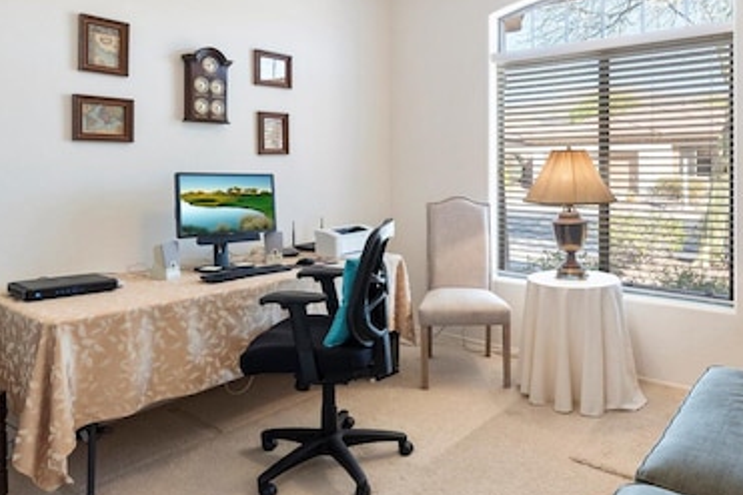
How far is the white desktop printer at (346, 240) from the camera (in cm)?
314.3
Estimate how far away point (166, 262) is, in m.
2.609
